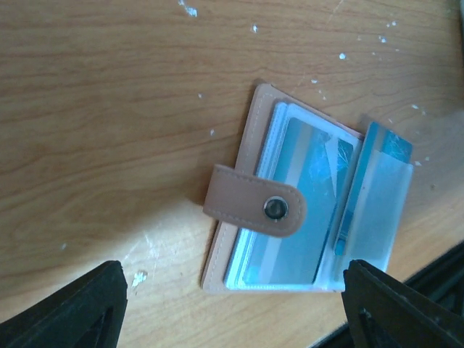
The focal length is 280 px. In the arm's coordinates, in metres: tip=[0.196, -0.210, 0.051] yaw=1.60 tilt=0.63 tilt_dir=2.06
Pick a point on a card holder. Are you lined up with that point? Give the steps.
Card holder: pixel (300, 157)
Spot straight below the gripper: (184, 238)
Gap right in the image ≈ 0.060 m
Gap up in the image ≈ 0.034 m
Image right, in the arm's axes = (cos(yaw), sin(yaw)) = (cos(1.60), sin(1.60)) = (-0.029, 1.000)
Image up, in the arm's axes = (-sin(yaw), cos(yaw)) = (-1.000, -0.029)
Move = gap right · image right + gap up · image up = 0.060 · (-0.029, 1.000) + 0.034 · (-1.000, -0.029) = (-0.036, 0.059) m
Goal = tip + move = (0.196, -0.210) + (-0.036, 0.059) = (0.160, -0.151) m
Distance to move = √((-0.036)² + 0.059²) = 0.069 m
Lined up (within 0.02 m)? 0.069 ≥ 0.02, so no
